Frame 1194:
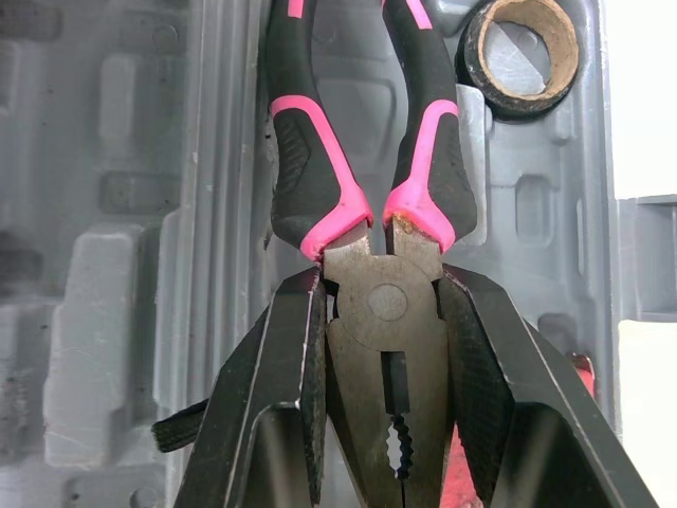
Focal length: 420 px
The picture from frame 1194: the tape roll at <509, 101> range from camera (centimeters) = 13
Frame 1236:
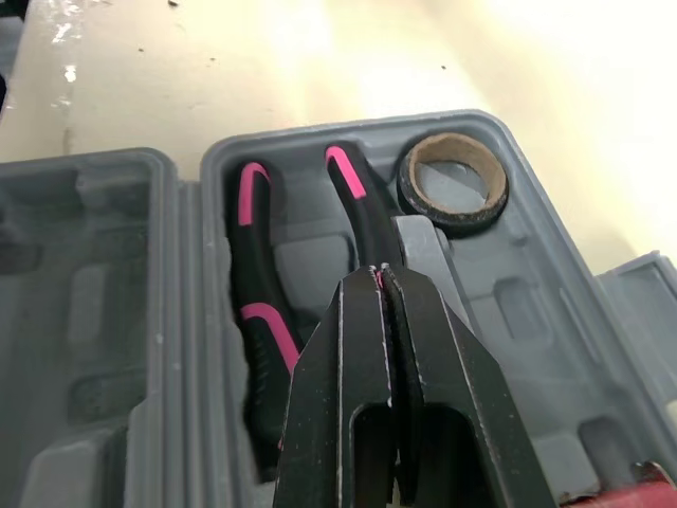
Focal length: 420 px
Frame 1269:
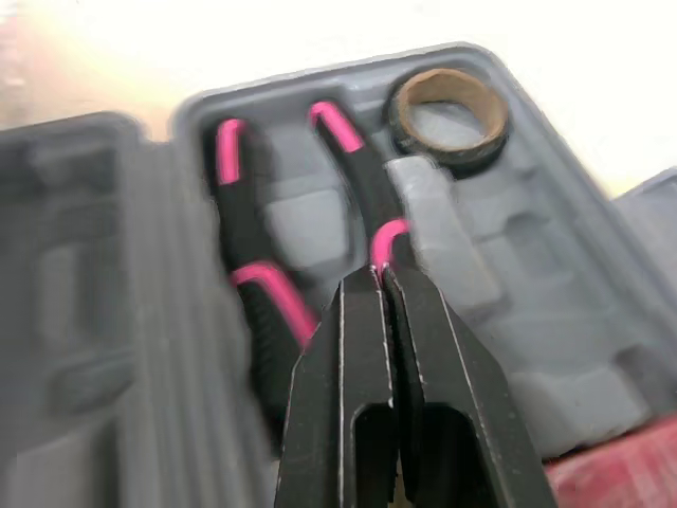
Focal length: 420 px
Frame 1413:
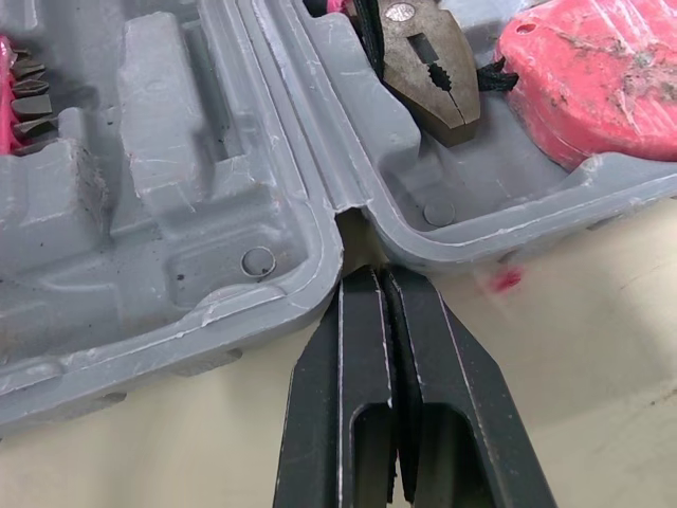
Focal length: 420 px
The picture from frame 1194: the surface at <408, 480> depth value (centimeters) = 7
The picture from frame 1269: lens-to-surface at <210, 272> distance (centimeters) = 11
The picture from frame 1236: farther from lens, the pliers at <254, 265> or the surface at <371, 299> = pliers at <254, 265>
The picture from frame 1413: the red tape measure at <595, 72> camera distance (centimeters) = 10
